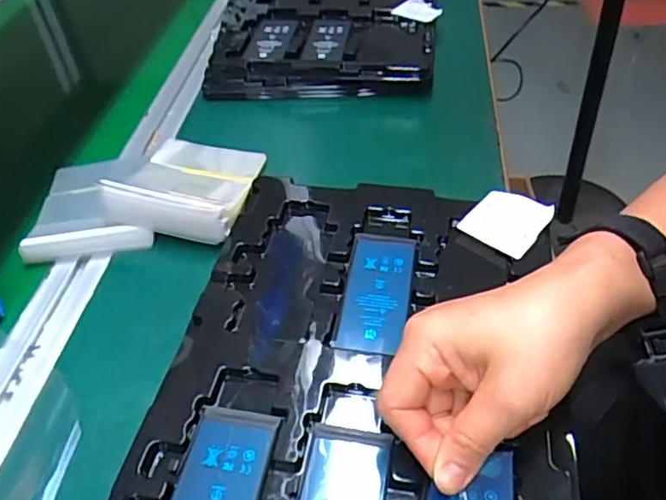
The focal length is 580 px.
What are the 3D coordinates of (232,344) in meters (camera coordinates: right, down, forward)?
(-0.060, 0.057, 0.357)

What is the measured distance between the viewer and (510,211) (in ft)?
1.443

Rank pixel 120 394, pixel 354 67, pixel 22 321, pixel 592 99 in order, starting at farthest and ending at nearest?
pixel 592 99, pixel 354 67, pixel 22 321, pixel 120 394

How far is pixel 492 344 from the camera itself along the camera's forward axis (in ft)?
0.873

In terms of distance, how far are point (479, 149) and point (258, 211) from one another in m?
0.208

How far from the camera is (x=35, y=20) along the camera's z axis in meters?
0.895

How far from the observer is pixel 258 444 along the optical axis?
0.318 meters

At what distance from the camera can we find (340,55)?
1.894ft

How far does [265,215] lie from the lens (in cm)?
44.4

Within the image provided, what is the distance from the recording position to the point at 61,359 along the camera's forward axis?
0.372 metres

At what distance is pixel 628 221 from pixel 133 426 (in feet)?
0.978

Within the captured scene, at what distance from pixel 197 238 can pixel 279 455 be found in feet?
0.590

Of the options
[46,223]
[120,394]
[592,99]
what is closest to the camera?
[120,394]

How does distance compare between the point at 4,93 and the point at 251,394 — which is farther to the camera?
the point at 4,93

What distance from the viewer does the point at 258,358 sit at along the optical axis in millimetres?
350

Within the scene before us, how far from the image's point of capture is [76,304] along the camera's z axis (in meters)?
0.416

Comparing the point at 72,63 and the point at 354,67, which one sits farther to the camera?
the point at 72,63

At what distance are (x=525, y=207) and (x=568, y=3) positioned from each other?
74.19 inches

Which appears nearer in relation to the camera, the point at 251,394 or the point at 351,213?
the point at 251,394

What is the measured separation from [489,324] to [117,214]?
0.287 meters

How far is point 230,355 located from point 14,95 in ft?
2.924

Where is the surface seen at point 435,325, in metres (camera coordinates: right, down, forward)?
(0.049, 0.036, 0.280)

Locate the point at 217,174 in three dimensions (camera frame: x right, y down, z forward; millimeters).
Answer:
(-96, -63, 486)
